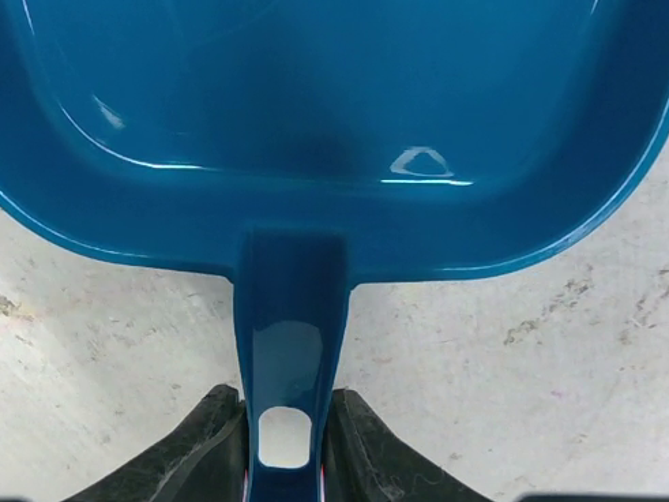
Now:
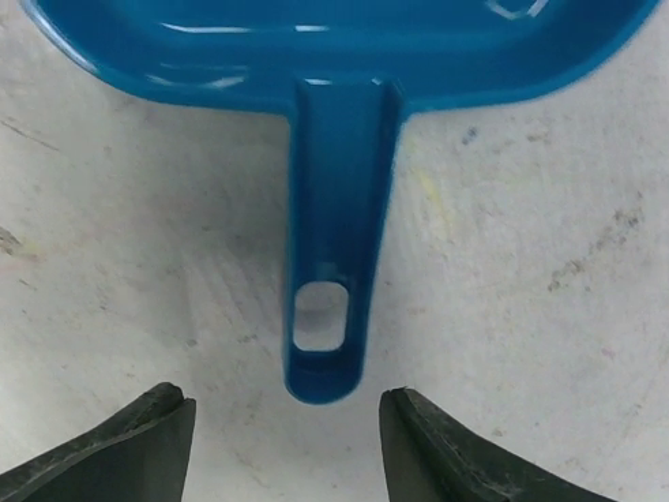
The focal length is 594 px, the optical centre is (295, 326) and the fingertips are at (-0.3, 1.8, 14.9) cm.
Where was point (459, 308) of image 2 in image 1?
[422, 358]
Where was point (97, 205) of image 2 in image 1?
[87, 275]
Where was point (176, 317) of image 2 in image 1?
[161, 366]
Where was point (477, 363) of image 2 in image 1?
[437, 402]
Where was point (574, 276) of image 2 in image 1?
[527, 332]
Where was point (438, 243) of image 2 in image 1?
[403, 306]
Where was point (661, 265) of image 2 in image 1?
[608, 324]
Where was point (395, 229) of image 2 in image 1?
[365, 296]
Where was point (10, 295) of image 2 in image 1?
[6, 348]
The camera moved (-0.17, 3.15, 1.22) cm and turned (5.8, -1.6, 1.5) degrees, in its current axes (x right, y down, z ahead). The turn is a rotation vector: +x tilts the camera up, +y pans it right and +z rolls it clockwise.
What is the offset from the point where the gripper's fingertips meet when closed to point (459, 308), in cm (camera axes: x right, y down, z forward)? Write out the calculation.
Match in image 1: (422, 358)
Lens distortion: small
Without the rotation = (422, 358) rotated by (-5.8, 1.6, -1.5) degrees = (442, 416)
Disparity in y = 416 - 308 = 108 px
Pixels from centre = 416 - 326 = 90 px
Depth = (focal length * move down - pixels from centre * move ahead) / disparity = (594 * 3.15 - 90 * 1.22) / 108 = (1871.1 - 109.8) / 108 = 1761.3 / 108 = 16.3 cm
Right of the camera = (x - centre x) * depth / focal length = (459 - 295) * 16.3 / 594 = 4.5 cm
Down from the camera = (y - centre y) * depth / focal length = (308 - 326) * 16.3 / 594 = -0.5 cm
From the fingertips = (right, down, depth) - fingertips = (4.5, -0.5, 16.3) - (-0.3, 1.8, 14.9) = (4.8, -2.3, 1.4) cm
Would the fingertips close on that exact spot? no
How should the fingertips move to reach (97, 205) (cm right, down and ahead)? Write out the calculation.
Match in image 1: (87, 275)
Lens distortion: small
Without the rotation = (87, 275) rotated by (-5.8, 1.6, -1.5) degrees = (106, 341)
Disparity in y = 341 - 205 = 136 px
Pixels from centre = 341 - 326 = 15 px
Depth = (focal length * move down - pixels from centre * move ahead) / disparity = (594 * 3.15 - 15 * 1.22) / 136 = (1871.1 - 18.3) / 136 = 1852.8 / 136 = 13.6 cm
Right of the camera = (x - centre x) * depth / focal length = (97 - 295) * 13.6 / 594 = -4.5 cm
Down from the camera = (y - centre y) * depth / focal length = (205 - 326) * 13.6 / 594 = -2.8 cm
From the fingertips = (right, down, depth) - fingertips = (-4.5, -2.8, 13.6) - (-0.3, 1.8, 14.9) = (-4.2, -4.6, -1.3) cm
Would the fingertips close on that exact spot? no
